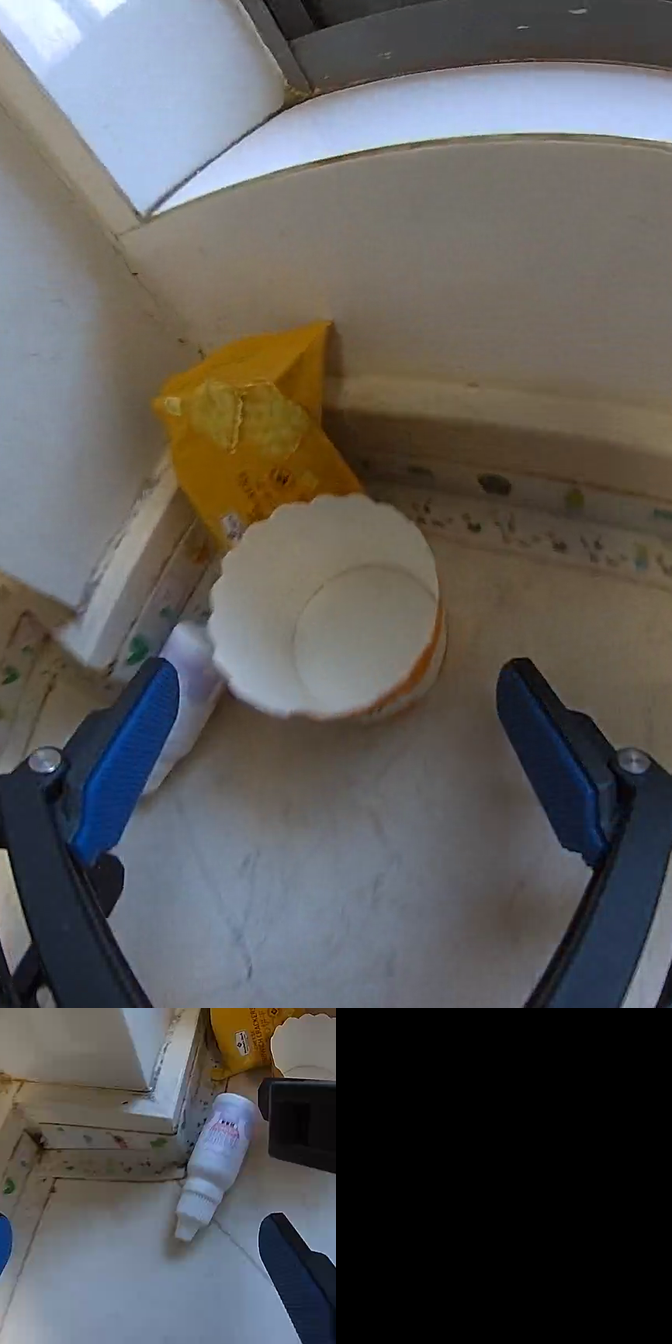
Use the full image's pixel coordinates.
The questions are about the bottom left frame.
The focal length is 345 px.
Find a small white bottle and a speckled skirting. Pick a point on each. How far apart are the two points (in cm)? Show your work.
Small white bottle: pixel (216, 1157), depth: about 12.5 cm
Speckled skirting: pixel (109, 1138), depth: about 14.1 cm
Gap across the image: about 4.1 cm
Depth gap = 14.1 - 12.5 = 1.6 cm
Straight-line distance = sqrt(gap across the image^2 + depth gap^2) = sqrt(4.1^2 + 1.6^2) = 4.4 cm
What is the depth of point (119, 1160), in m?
0.149
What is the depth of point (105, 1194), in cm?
15.0
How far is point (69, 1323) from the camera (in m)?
0.123
